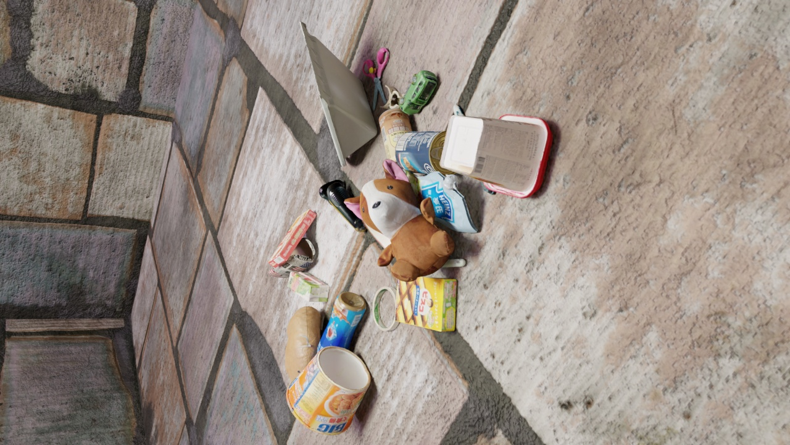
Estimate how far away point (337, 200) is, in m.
1.214
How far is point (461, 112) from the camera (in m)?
0.922
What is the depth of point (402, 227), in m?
0.870
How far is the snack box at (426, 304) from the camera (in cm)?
99.0
